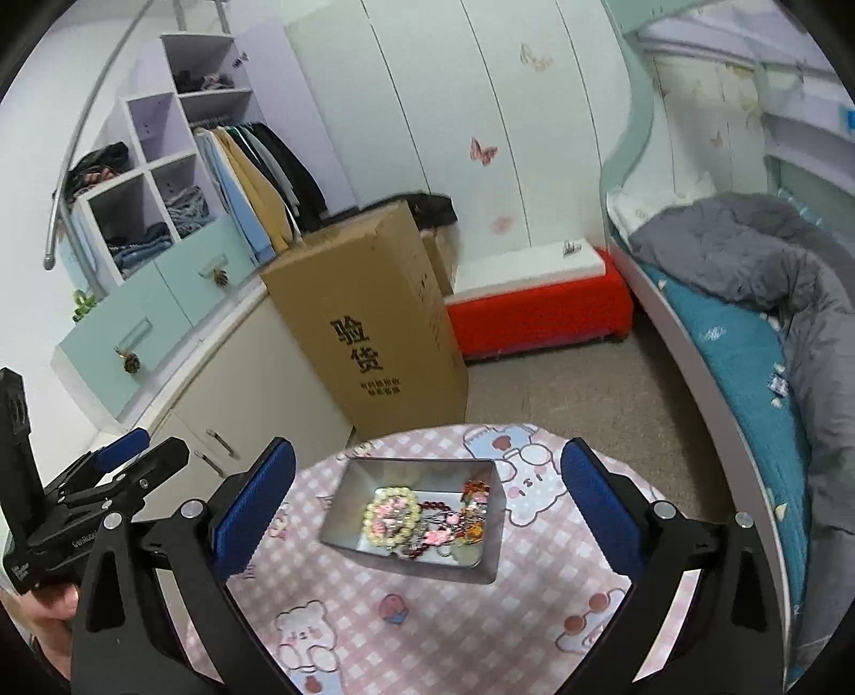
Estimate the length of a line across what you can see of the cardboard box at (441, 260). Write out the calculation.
Physical size: about 27.0 cm
Endpoints: (435, 229), (448, 294)
Size in pixels = sqrt((448 - 435)^2 + (294 - 229)^2) = 66 px
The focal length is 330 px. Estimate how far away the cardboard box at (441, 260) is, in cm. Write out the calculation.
Distance from the camera = focal length * physical size / size in pixels = 330 * 27.0 / 66 = 135.0 cm
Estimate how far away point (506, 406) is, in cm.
130.0
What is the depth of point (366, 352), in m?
1.058
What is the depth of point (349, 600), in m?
0.246
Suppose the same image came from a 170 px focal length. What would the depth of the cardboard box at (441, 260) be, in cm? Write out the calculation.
Distance from the camera = focal length * physical size / size in pixels = 170 * 27.0 / 66 = 69.5 cm
